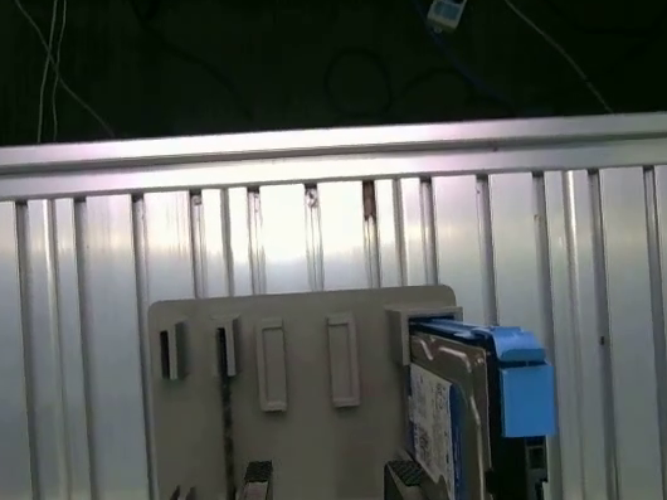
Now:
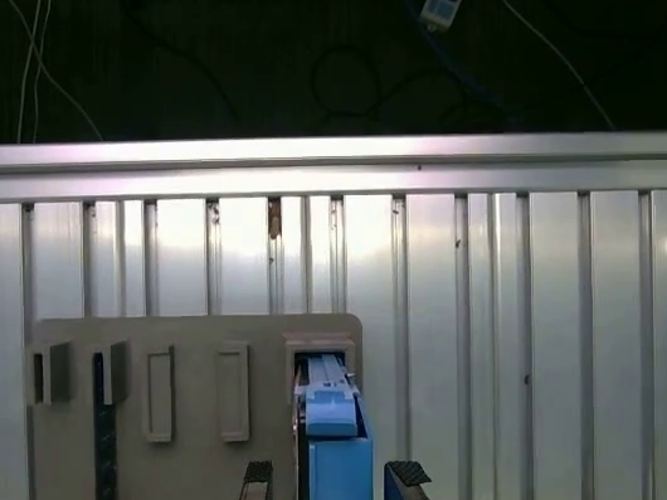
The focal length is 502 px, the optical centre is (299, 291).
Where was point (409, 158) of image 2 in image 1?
[489, 140]
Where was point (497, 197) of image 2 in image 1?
[570, 174]
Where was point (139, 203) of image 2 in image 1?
[242, 190]
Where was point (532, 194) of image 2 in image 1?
[602, 170]
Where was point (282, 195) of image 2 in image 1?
[376, 179]
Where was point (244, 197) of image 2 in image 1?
[341, 181]
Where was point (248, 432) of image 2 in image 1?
[359, 397]
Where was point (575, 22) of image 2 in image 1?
[575, 19]
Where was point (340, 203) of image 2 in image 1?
[427, 184]
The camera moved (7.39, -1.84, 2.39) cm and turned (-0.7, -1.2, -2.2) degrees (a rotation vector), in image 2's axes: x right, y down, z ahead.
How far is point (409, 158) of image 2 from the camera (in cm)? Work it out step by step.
Same point in image 1: (489, 140)
Lens distortion: small
Corrected for the turn = (489, 140) rotated by (0.7, 1.2, 2.2) degrees = (508, 140)
Disparity in x = 508 - 409 = 99 px
Pixels from centre = 508 - 299 = 209 px
Depth = (focal length · move right - pixels from centre · move ahead) / disparity = (502 · 7.39 - 209 · 2.39) / 99 = (3709.78 - 499.51) / 99 = 3210.27 / 99 = 32.4 cm
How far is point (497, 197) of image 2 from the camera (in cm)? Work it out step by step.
Same point in image 1: (570, 174)
Lens distortion: small
Corrected for the turn = (570, 174) rotated by (0.7, 1.2, 2.2) degrees = (589, 177)
Disparity in x = 589 - 497 = 92 px
Pixels from centre = 589 - 299 = 290 px
Depth = (focal length · move right - pixels from centre · move ahead) / disparity = (502 · 7.39 - 290 · 2.39) / 92 = (3709.78 - 693.1) / 92 = 3016.68 / 92 = 32.8 cm
